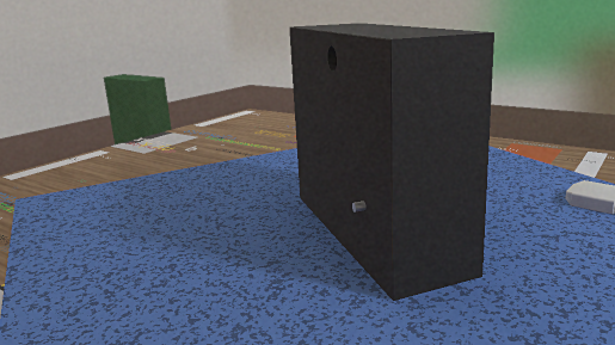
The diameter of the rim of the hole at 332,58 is 1.5 cm.
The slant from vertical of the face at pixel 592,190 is 89 degrees.
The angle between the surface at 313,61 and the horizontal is 90 degrees.
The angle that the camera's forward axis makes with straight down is 71 degrees.
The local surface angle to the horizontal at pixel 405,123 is 90 degrees.
